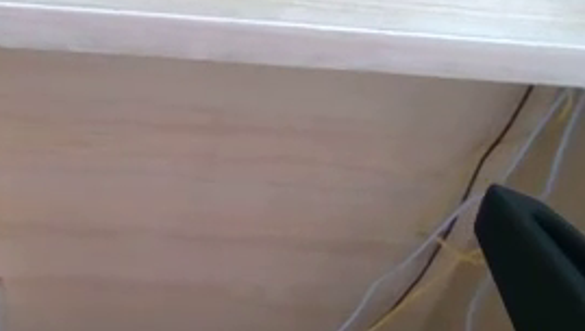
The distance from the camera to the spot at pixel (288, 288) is one hundred ten centimetres.
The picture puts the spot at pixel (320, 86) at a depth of eighty-eight centimetres.
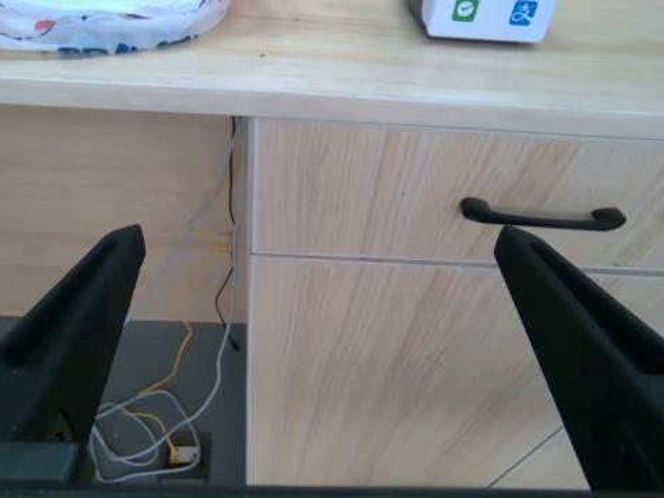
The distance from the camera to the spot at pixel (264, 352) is forty-nine centimetres.
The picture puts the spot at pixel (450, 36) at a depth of thirty-six centimetres.
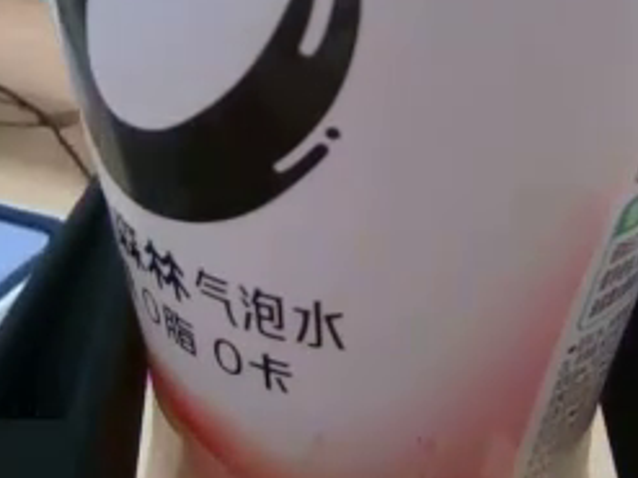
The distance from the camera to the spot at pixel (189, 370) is eight centimetres.
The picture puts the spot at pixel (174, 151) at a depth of seven centimetres.
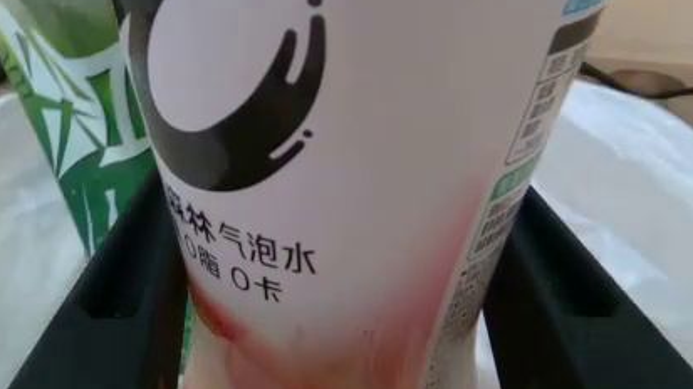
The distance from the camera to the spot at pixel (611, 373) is eight centimetres.
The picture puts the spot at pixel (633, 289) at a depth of sixteen centimetres.
